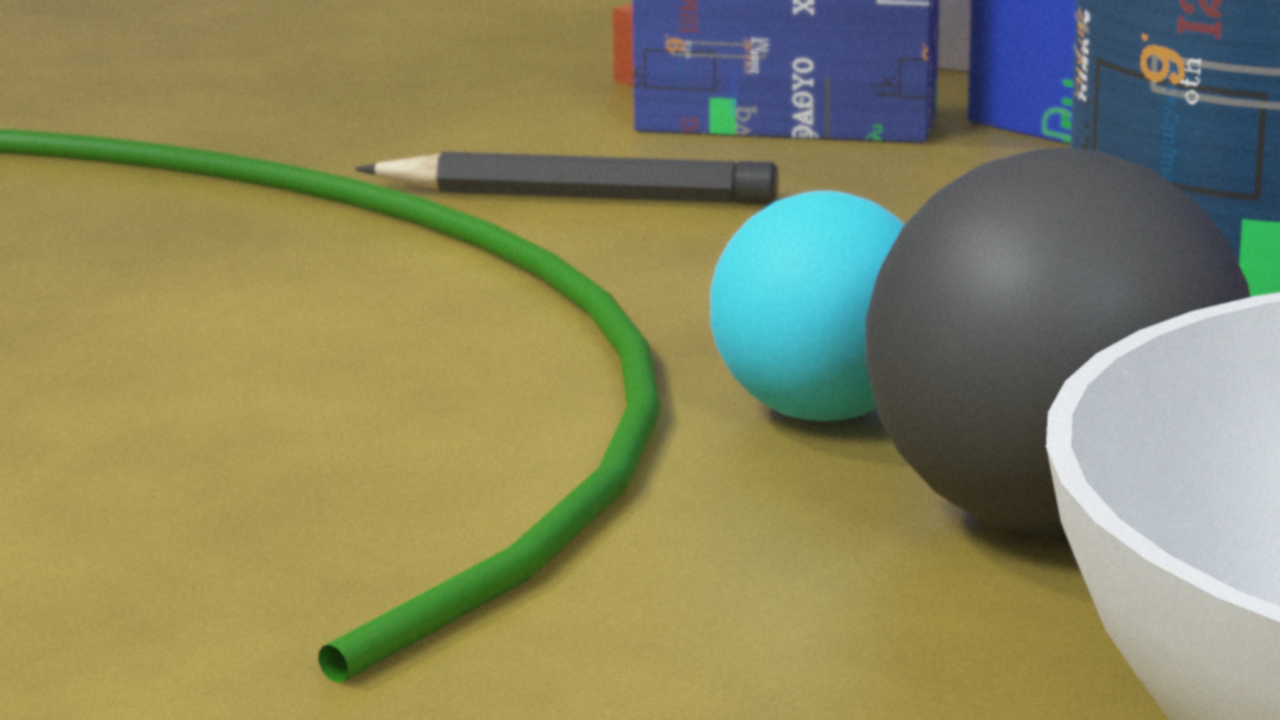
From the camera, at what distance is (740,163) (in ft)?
1.970

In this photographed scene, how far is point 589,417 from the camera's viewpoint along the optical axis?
0.487m

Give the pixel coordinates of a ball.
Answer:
(802,303)

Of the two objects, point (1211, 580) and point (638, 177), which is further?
point (638, 177)

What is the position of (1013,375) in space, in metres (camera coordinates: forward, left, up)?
(0.404, -0.055, -0.002)

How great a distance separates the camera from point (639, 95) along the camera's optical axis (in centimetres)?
65.5

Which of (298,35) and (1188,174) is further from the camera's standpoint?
(298,35)

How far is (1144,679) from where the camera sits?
0.331m

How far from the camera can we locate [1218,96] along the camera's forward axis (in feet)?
1.579

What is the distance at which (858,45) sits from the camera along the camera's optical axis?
64.1 cm

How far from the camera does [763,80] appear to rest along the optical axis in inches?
25.51

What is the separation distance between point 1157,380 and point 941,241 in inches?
1.88

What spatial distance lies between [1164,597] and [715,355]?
21.1 centimetres

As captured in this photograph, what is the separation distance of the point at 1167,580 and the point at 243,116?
1.342 feet

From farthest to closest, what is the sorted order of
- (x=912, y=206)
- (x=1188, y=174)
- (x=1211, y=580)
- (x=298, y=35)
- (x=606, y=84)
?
1. (x=298, y=35)
2. (x=606, y=84)
3. (x=912, y=206)
4. (x=1188, y=174)
5. (x=1211, y=580)

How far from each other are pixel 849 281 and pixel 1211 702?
15.9 cm

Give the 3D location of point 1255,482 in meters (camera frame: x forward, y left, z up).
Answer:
(0.390, -0.087, -0.017)

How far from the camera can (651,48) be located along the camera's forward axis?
2.134 feet
